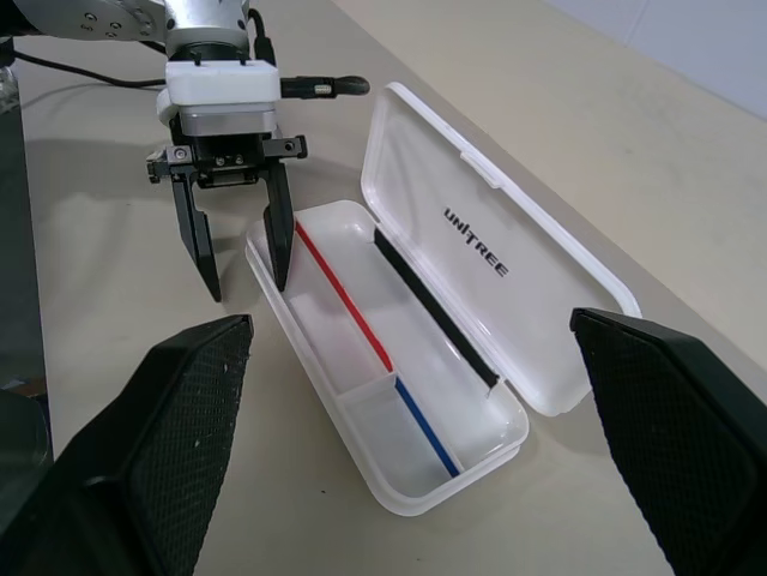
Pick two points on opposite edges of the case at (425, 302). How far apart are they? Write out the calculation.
Real size ≈ 14.5 cm
Edges: (325, 407), (527, 197)
Size in the image = sqrt((527 - 325)^2 + (407 - 197)^2) = 291 px
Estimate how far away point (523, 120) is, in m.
0.493
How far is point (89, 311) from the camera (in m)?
0.261
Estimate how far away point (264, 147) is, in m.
0.263
